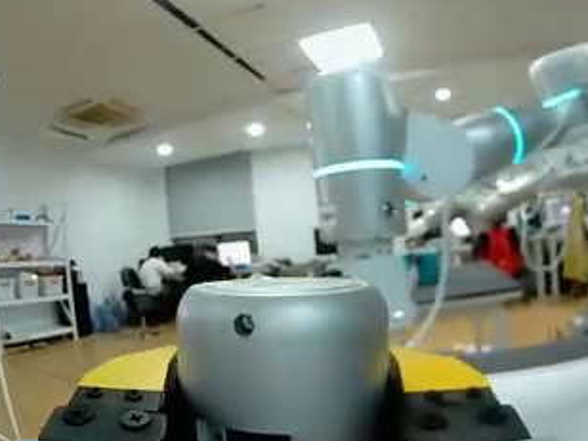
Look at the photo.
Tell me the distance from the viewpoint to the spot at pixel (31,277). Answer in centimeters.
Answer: 394.4
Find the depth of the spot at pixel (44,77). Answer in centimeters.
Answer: 296.4
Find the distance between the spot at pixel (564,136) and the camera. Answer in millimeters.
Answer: 583
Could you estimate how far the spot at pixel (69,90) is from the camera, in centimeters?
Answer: 333.5
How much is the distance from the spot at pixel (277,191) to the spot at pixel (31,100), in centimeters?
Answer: 338.5
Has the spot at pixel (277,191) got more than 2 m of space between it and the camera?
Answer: Yes.
